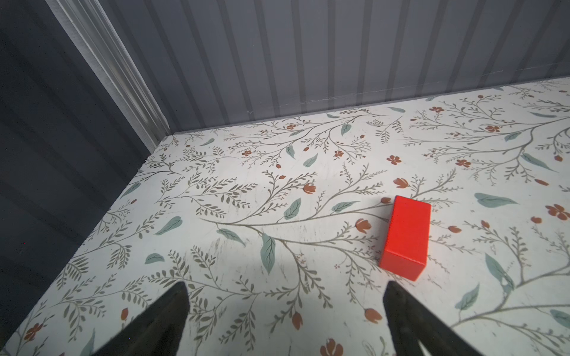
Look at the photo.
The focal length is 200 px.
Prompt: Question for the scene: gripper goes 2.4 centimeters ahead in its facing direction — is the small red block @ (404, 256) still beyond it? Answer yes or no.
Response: yes

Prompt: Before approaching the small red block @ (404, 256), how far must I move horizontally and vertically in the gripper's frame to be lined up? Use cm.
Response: right by 9.0 centimeters, down by 2.9 centimeters

